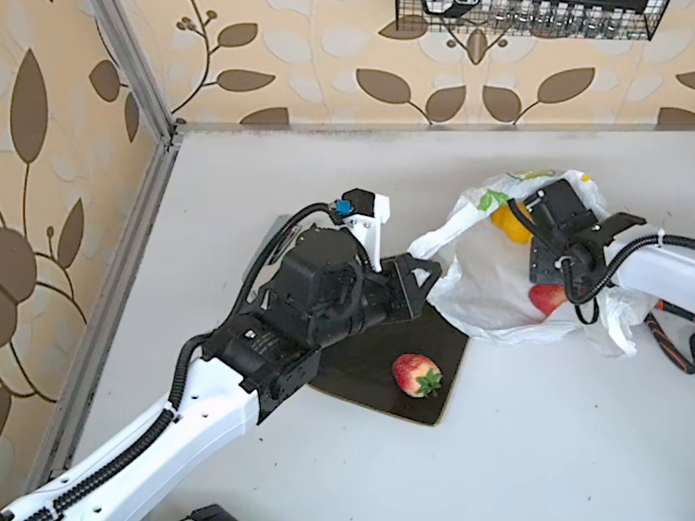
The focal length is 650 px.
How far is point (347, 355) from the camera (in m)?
0.932
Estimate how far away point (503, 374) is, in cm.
92.1
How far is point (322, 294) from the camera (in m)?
0.591
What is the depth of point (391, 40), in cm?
111.6
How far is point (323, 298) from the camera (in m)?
0.594
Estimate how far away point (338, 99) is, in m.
1.225
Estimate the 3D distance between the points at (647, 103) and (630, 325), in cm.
59.5
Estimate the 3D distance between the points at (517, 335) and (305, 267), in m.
0.396
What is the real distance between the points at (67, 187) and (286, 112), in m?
0.409
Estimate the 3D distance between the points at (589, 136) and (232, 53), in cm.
66.3
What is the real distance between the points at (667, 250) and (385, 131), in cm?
69.5
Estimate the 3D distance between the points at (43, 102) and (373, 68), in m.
0.512
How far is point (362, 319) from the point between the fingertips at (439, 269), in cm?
14.5
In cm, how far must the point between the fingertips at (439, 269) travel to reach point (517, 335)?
17.6
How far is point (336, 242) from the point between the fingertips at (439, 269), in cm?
20.1
